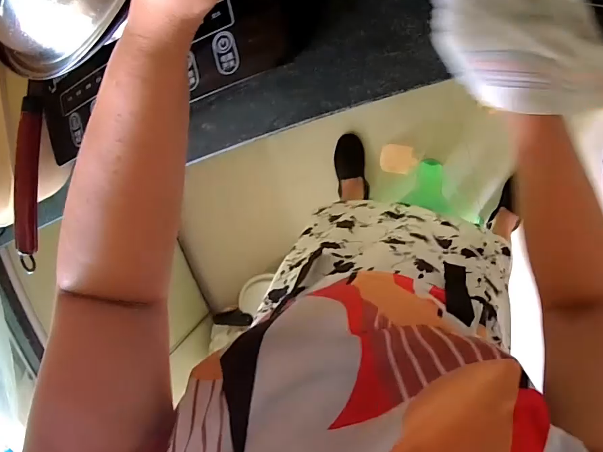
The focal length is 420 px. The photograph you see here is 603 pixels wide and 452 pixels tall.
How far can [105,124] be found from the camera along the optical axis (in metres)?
0.209

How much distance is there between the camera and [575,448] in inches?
6.70

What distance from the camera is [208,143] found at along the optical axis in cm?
48.1

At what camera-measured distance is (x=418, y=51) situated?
0.368 metres

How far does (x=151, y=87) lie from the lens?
0.648 feet

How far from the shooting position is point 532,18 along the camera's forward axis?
0.740 ft
